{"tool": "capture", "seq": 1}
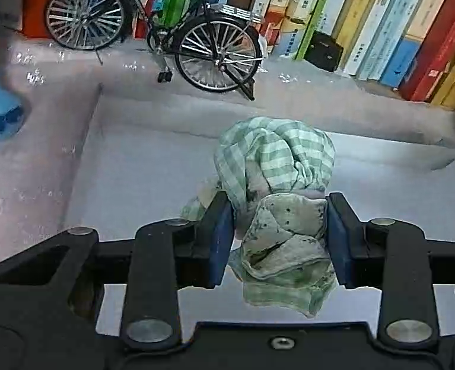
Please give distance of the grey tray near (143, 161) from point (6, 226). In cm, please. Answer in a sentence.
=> Point (6, 226) lies at a distance from the grey tray near (143, 161) of about 10 cm.
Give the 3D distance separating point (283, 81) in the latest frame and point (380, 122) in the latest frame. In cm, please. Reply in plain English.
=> Straight-line distance, point (283, 81) in the latest frame to point (380, 122) in the latest frame: 10 cm.
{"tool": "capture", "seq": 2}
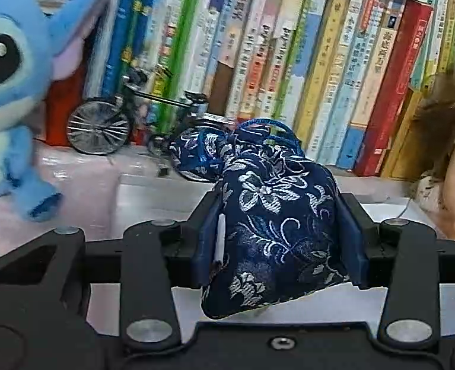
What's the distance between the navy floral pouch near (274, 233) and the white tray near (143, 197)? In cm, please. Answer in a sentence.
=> The distance separating the navy floral pouch near (274, 233) and the white tray near (143, 197) is roughly 26 cm.
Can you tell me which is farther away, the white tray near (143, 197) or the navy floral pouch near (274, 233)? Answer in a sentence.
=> Measured from the camera, the farther of the white tray near (143, 197) and the navy floral pouch near (274, 233) is the white tray.
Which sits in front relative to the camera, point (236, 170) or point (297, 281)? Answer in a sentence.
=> Weighing point (236, 170) against point (297, 281) for camera distance, the nearer is point (297, 281).
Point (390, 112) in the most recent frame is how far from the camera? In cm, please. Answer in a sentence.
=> From where the picture was taken, point (390, 112) in the most recent frame is about 51 cm away.
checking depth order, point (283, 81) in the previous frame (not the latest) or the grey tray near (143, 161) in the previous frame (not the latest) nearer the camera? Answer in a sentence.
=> In the comparison between point (283, 81) in the previous frame (not the latest) and the grey tray near (143, 161) in the previous frame (not the latest), the closer to the camera is the grey tray near (143, 161) in the previous frame (not the latest).
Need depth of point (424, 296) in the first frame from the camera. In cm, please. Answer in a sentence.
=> The picture puts point (424, 296) in the first frame at a depth of 7 cm.
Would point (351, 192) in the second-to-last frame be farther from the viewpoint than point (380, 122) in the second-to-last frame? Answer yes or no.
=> no
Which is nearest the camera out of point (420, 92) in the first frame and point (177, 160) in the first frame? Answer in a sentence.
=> Of point (177, 160) in the first frame and point (420, 92) in the first frame, the one nearer the lens is point (177, 160) in the first frame.
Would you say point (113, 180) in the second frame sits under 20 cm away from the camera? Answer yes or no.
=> no
